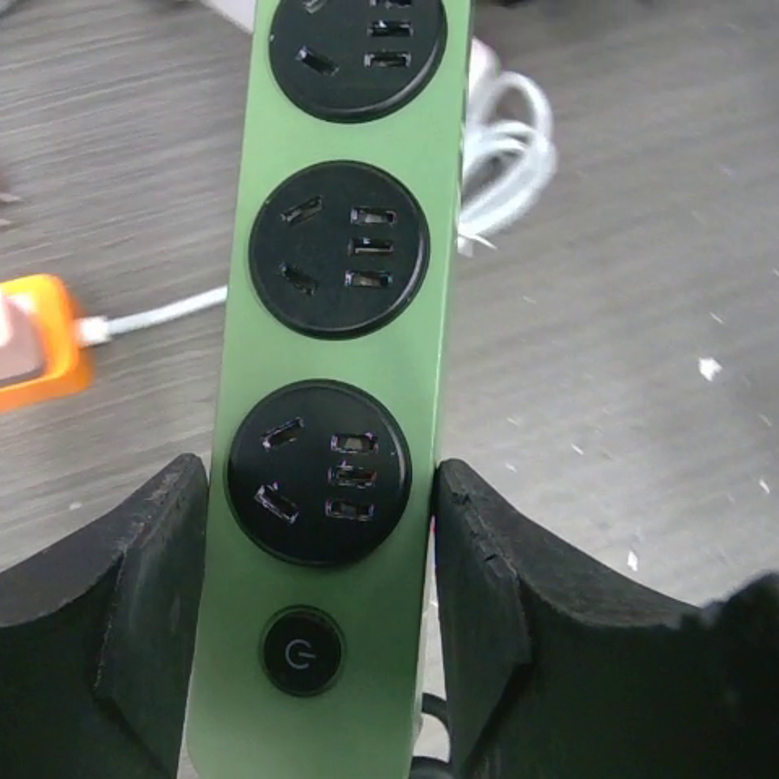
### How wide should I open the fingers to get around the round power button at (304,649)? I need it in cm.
About 1.6 centimeters

